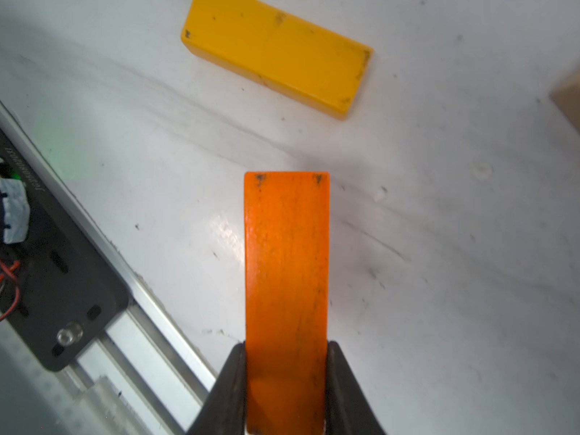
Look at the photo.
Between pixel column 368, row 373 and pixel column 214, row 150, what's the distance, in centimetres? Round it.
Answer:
My estimate is 14 centimetres.
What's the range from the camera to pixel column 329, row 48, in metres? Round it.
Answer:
Maybe 0.11 metres.
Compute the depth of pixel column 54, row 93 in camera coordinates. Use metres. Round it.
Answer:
Pixel column 54, row 93 sits about 0.14 metres away.
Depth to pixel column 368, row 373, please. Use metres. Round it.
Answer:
It's roughly 0.13 metres from the lens.
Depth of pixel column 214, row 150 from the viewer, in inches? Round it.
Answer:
5 inches, roughly.
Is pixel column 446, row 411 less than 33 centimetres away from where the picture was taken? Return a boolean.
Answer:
True
